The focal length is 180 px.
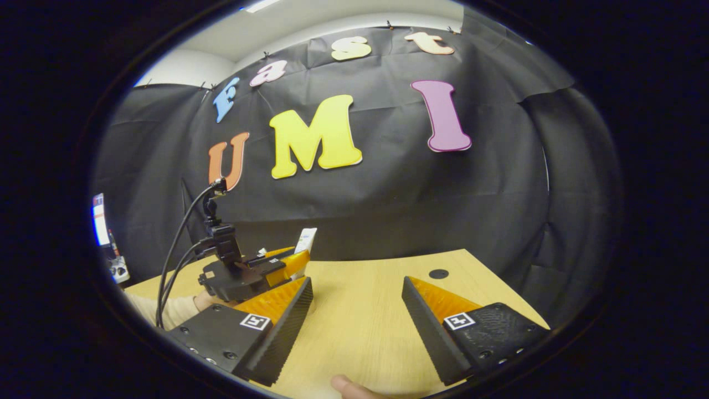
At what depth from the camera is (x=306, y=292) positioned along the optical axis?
12.3 centimetres

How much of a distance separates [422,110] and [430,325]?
23.64 inches

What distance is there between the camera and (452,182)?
1.585 feet

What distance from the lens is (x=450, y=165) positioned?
47.5 cm

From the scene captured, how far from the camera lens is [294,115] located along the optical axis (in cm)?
58.2

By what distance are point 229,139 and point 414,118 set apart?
2.762ft

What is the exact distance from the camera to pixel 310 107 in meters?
0.565

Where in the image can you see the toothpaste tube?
(306, 239)

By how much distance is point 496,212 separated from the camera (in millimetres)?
453

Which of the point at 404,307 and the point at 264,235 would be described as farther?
the point at 264,235

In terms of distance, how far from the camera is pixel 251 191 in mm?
638

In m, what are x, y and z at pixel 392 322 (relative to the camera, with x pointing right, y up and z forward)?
(0.066, -0.244, 0.251)

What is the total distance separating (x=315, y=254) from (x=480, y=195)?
61.1 centimetres

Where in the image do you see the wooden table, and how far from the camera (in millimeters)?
[365,327], 248 millimeters

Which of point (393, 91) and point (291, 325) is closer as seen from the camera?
point (291, 325)

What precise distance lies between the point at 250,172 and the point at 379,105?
584 mm

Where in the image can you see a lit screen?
(99, 219)

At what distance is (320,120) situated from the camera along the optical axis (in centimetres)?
56.0

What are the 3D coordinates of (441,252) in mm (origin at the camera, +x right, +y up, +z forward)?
(290, -186, 534)

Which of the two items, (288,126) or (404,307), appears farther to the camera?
(288,126)
